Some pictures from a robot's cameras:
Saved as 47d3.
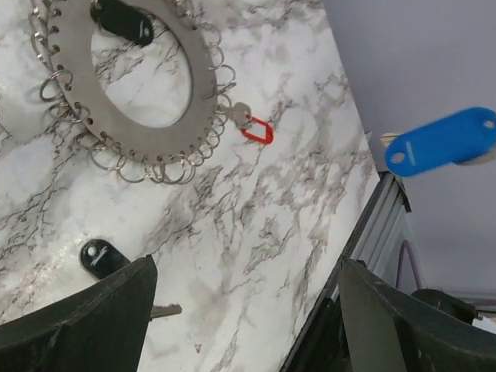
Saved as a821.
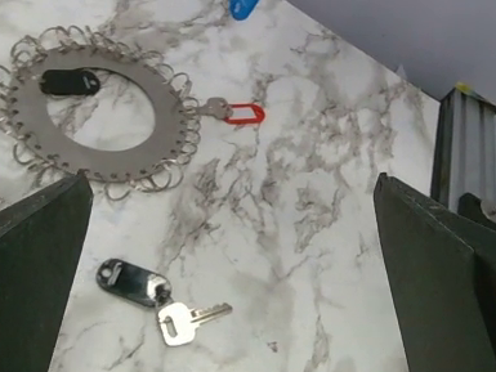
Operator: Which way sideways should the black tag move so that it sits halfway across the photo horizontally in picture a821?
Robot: right
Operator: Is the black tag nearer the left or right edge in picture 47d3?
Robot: left
